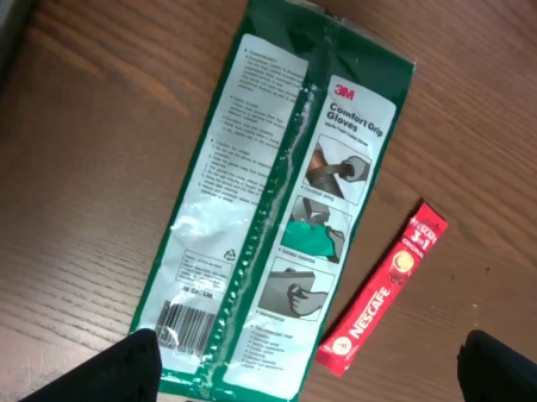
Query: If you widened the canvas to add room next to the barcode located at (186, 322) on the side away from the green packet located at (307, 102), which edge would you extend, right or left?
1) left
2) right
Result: 1) left
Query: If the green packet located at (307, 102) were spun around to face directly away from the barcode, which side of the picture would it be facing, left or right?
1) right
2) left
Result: 1) right
